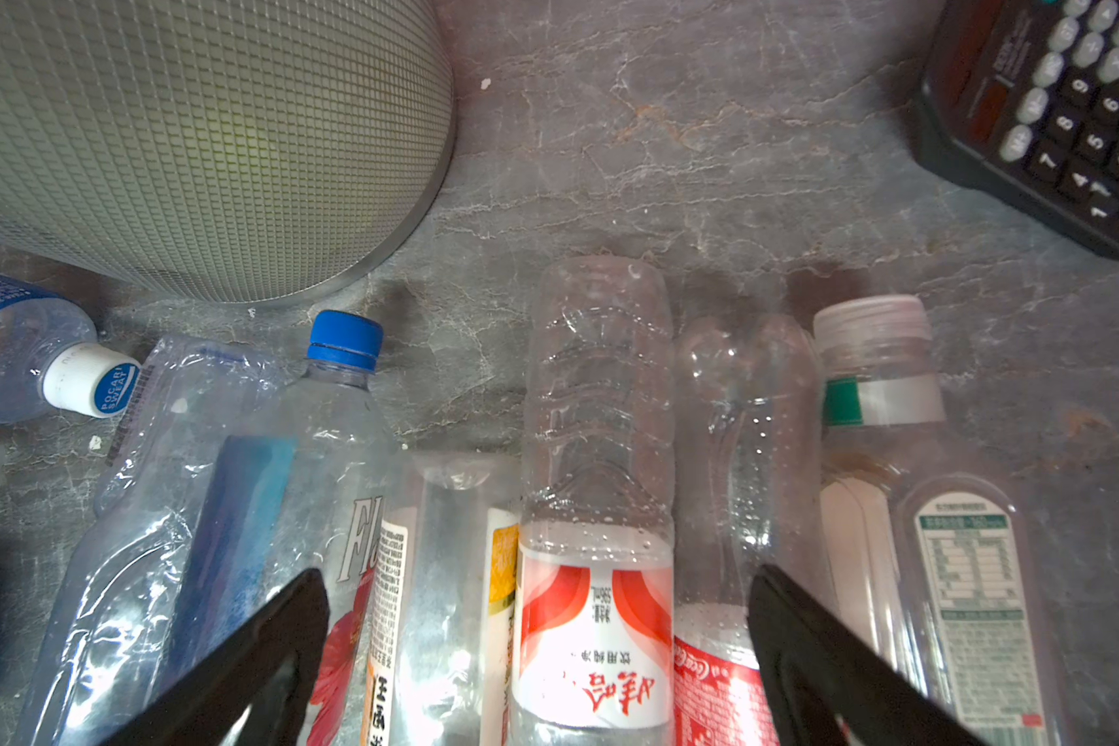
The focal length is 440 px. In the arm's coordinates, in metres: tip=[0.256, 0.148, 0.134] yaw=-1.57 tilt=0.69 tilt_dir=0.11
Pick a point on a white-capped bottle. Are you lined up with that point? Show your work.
White-capped bottle: at (926, 531)
Where the gripper would land, going straight down: (551, 539)
Error right in the image ≈ 0.132 m
Error up in the image ≈ 0.004 m
Image right, in the arm's axes = (cos(yaw), sin(yaw)) = (cos(-1.57), sin(-1.57)) = (0.001, -1.000)
Image up, in the arm's axes = (-sin(yaw), cos(yaw)) = (1.000, 0.001)
Move = error right × image right + error up × image up = 0.132 × (0.001, -1.000) + 0.004 × (1.000, 0.001) = (0.004, -0.132) m
Target = tip + move = (0.256, 0.148) + (0.004, -0.132) = (0.260, 0.016) m
Length of the move = √(0.004² + (-0.132)²) = 0.132 m
Lined up (within 0.02 m)? 0.132 ≥ 0.02, so no
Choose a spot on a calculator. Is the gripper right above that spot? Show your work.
Calculator: at (1044, 87)
Where the gripper would land, going straight down: (551, 539)
Error right in the image ≈ 0.242 m
Error up in the image ≈ 0.195 m
Image right, in the arm's axes = (cos(yaw), sin(yaw)) = (cos(-1.57), sin(-1.57)) = (0.001, -1.000)
Image up, in the arm's axes = (-sin(yaw), cos(yaw)) = (1.000, 0.001)
Move = error right × image right + error up × image up = 0.242 × (0.001, -1.000) + 0.195 × (1.000, 0.001) = (0.195, -0.242) m
Target = tip + move = (0.256, 0.148) + (0.195, -0.242) = (0.451, -0.094) m
Length of the move = √(0.195² + (-0.242)²) = 0.311 m
Lined up (within 0.02 m)? 0.311 ≥ 0.02, so no
